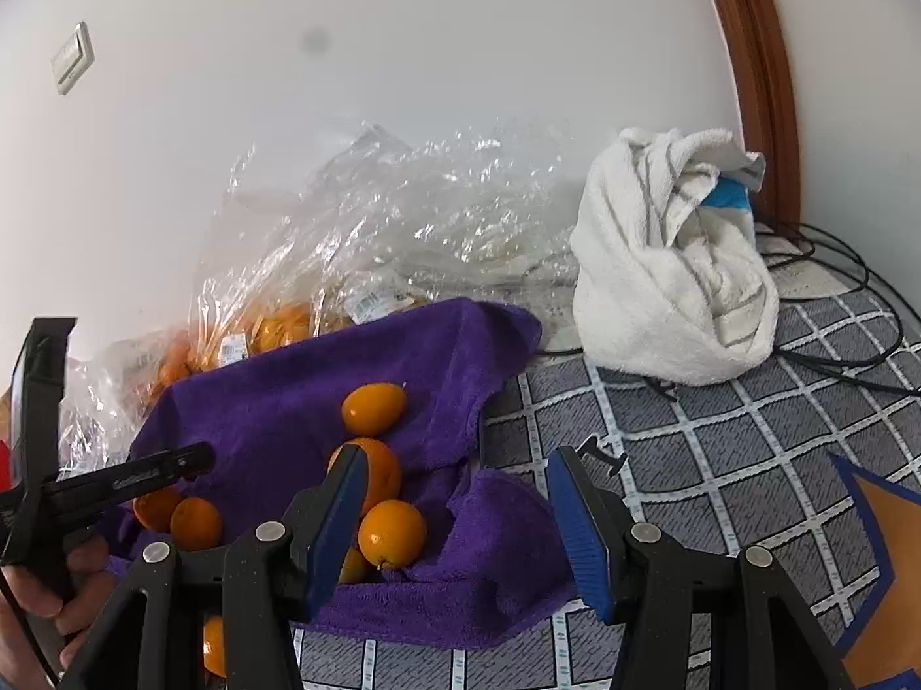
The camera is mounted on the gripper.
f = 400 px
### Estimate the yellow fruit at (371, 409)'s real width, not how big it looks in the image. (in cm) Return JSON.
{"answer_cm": 3.0}

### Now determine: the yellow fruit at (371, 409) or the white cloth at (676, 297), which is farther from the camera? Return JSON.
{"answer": "yellow fruit"}

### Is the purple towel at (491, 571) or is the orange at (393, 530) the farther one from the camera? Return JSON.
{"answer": "orange"}

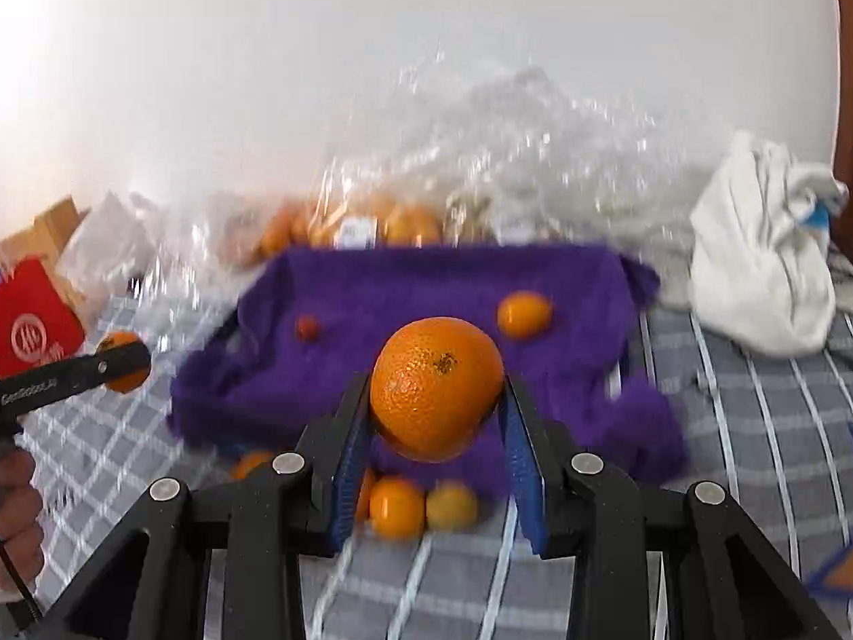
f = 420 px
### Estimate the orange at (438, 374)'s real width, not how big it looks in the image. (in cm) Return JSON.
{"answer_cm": 3.2}

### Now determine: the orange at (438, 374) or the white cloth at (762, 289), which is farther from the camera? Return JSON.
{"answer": "white cloth"}

